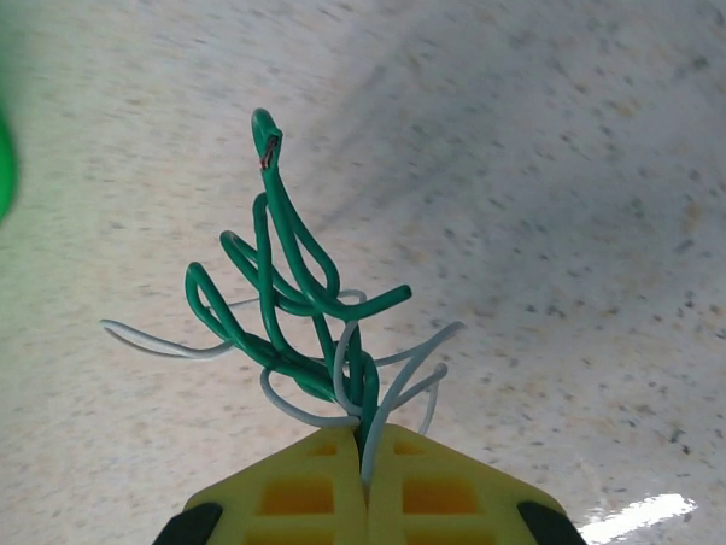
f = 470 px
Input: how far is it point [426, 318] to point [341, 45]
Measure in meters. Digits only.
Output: 0.099
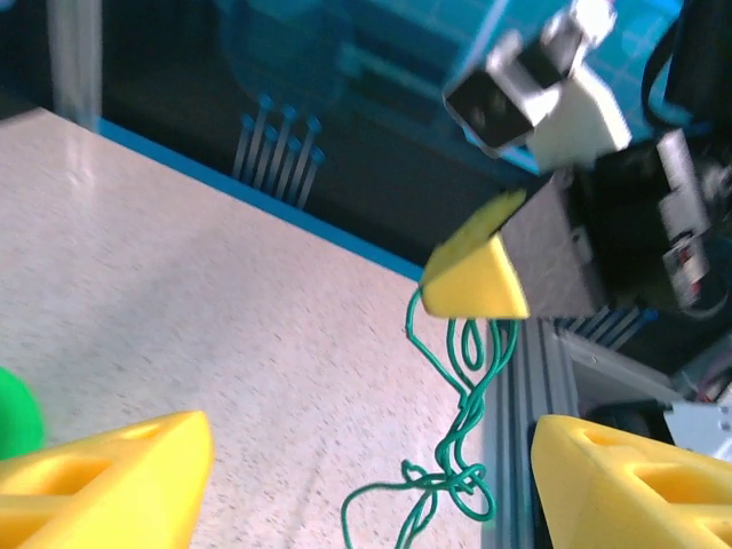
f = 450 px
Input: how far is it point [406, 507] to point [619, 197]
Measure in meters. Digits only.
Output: 0.323
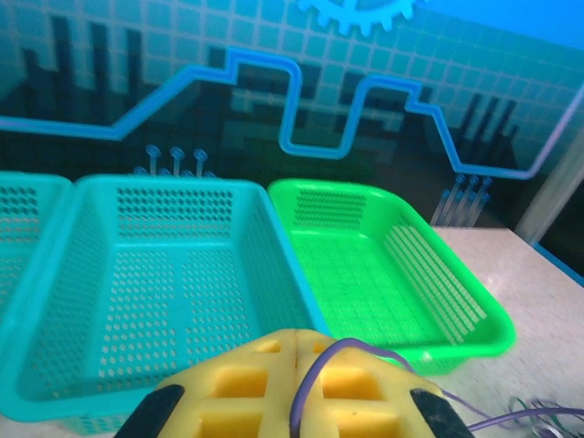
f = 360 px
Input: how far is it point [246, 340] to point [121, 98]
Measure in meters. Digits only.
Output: 0.383
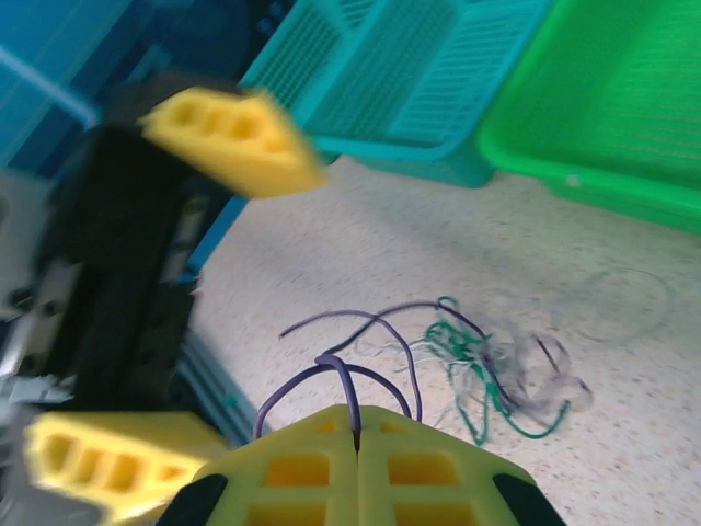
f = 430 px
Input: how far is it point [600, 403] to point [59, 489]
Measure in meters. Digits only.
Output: 0.324
